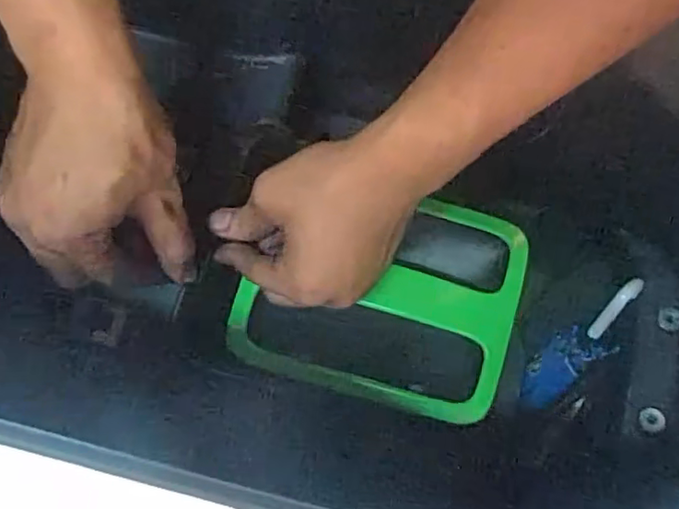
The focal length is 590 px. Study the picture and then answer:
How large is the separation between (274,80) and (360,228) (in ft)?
0.496

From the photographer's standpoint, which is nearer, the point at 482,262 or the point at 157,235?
the point at 157,235

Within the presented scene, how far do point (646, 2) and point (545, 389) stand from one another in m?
0.303

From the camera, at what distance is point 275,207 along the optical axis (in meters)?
0.319

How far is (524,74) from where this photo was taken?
0.891ft

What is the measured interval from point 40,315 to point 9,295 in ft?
0.063

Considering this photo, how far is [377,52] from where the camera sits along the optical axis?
1.350 feet

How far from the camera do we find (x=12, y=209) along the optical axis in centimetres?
28.9

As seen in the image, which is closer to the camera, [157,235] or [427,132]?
[427,132]

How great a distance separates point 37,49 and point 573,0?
0.229m

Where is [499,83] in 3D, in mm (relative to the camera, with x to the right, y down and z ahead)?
(75, -79, 275)

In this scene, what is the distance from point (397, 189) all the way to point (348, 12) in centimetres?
16.4

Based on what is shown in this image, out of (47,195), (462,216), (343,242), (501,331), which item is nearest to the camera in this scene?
(47,195)

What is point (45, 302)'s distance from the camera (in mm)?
363

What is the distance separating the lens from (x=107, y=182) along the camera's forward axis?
281mm

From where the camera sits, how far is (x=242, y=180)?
0.410 metres

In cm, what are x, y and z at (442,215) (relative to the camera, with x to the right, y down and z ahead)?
(7.3, -2.6, 41.0)

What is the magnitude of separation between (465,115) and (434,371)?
0.166m

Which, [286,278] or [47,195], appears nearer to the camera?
[47,195]

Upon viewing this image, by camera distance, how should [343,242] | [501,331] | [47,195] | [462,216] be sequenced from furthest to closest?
[462,216]
[501,331]
[343,242]
[47,195]

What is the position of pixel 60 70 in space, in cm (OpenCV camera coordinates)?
(-11.9, -7.8, 27.5)

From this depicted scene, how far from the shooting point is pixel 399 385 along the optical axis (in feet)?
1.224

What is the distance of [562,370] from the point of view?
45.5 centimetres
